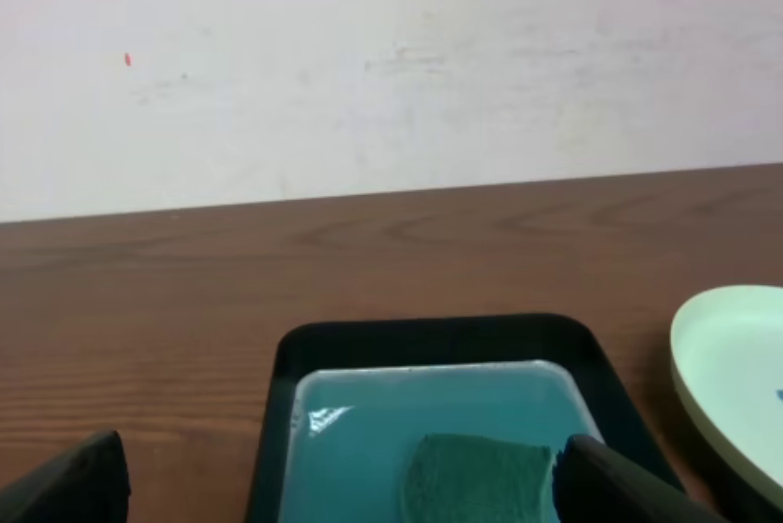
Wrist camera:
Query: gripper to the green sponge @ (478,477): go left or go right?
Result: Looks like right.
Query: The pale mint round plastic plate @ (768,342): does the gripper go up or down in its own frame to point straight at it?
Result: It's down in the gripper's frame.
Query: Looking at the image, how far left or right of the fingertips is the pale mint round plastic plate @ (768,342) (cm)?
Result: Best guess: 25.3 centimeters to the right.
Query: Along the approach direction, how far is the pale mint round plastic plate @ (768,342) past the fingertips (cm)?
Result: Roughly 19.4 centimeters.
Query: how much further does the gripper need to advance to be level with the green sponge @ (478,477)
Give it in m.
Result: 0.110 meters ahead.
